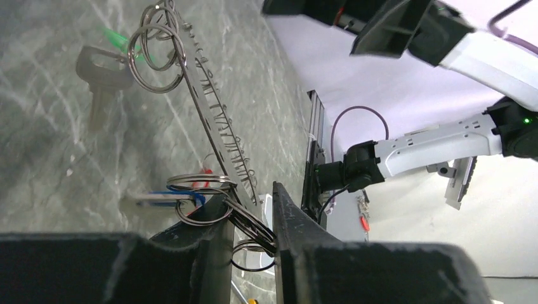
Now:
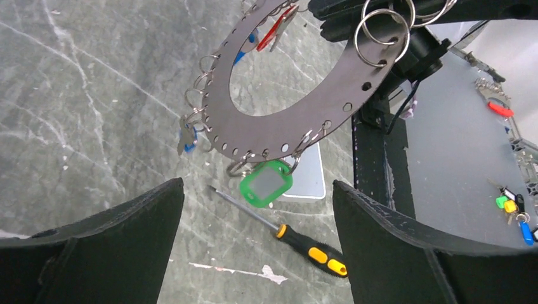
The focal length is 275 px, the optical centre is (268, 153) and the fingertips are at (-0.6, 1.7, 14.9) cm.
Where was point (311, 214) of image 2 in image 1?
[266, 290]
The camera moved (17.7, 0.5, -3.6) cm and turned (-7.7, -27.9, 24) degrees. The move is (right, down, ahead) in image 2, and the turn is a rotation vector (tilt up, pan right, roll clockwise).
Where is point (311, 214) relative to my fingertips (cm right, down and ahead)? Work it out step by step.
Same point in image 1: (266, 290)
Lens distortion: small
With the camera's turn undone = (266, 290) rotated by (7.7, 27.9, -24) degrees = (462, 224)
Disparity in x = 462 - 311 = 151 px
Pixels from centre = 462 - 268 = 194 px
Depth = (focal length * move right - pixels from centre * move ahead) / disparity = (275 * 17.7 - 194 * (-3.6)) / 151 = (4867.5 - (-698.4)) / 151 = 5565.9 / 151 = 36.9 cm
Right of the camera = (x - centre x) * depth / focal length = (311 - 268) * 36.9 / 275 = 5.8 cm
Down from the camera = (y - centre y) * depth / focal length = (214 - 153) * 36.9 / 275 = 8.2 cm
Offset = (right, down, depth) - fingertips = (5.8, 8.2, 36.9) - (-0.6, 1.7, 14.9) = (6.4, 6.5, 22.0) cm
Would the fingertips close on that exact spot? no
